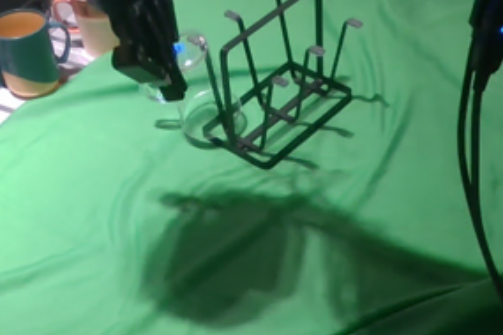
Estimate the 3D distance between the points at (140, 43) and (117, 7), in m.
0.044
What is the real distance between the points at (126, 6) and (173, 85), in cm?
10.9
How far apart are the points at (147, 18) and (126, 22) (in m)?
0.025
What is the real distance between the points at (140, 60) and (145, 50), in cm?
4.3
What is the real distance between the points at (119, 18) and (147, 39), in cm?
3.9
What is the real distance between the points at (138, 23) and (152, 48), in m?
0.037
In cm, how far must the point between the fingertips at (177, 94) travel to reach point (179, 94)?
2.0
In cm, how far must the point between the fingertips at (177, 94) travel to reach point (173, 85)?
2.8
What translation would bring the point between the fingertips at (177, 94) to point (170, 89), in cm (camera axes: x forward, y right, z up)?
-2.9, -0.4, 0.0
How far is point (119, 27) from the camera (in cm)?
74.8
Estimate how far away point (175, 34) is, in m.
0.826
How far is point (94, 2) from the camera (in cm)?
73.6
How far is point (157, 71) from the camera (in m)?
0.783
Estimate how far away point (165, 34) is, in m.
0.802
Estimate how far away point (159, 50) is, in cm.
78.1
